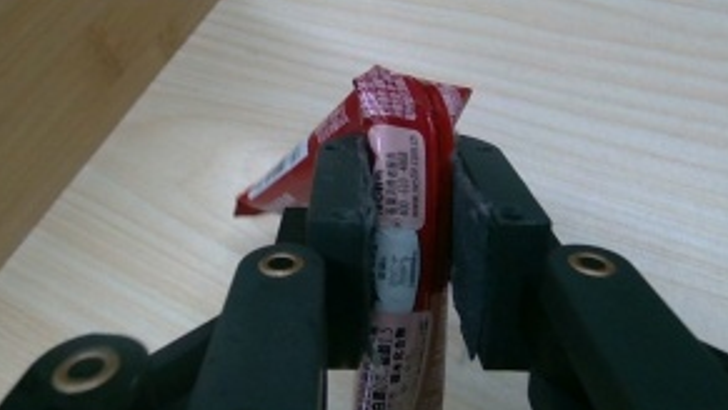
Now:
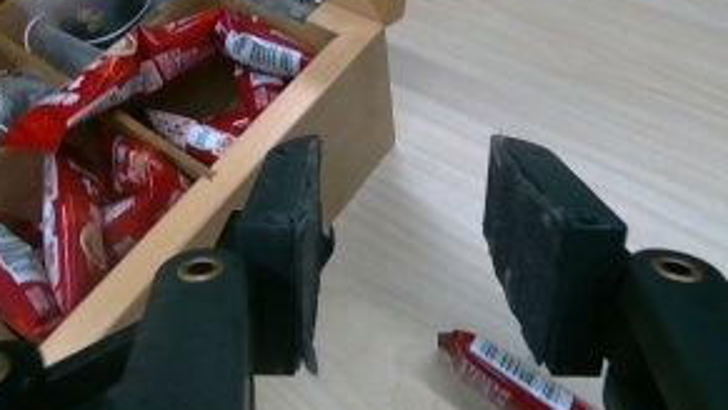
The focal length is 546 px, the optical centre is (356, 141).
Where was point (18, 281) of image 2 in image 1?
out of view
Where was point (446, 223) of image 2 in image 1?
[295, 35]
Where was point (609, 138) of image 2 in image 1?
out of view
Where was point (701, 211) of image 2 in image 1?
out of view
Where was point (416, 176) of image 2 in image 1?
[262, 1]
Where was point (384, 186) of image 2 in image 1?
[229, 16]
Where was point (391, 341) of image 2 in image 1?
[239, 150]
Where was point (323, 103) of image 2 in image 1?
out of view
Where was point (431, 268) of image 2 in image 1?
[280, 77]
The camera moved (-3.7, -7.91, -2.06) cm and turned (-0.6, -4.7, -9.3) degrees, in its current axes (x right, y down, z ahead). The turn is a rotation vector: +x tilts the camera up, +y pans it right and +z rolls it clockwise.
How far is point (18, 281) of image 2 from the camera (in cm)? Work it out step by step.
Same point in image 1: out of view, so can't triangulate
Depth by eye ≈ 16.0 cm
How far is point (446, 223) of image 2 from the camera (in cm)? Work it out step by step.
Same point in image 1: (295, 35)
Lens distortion: small
With the camera's turn undone = (295, 35) rotated by (0.6, 4.7, 9.3) degrees = (358, 25)
Disparity in y = 25 - 223 = -198 px
Pixels from centre = 25 - 141 = -116 px
Depth = (focal length * move down - pixels from centre * move ahead) / disparity = (546 * (-7.91) - (-116) * (-2.06)) / (-198) = (-4318.86 - 238.96) / (-198) = -4557.82 / (-198) = 23.0 cm
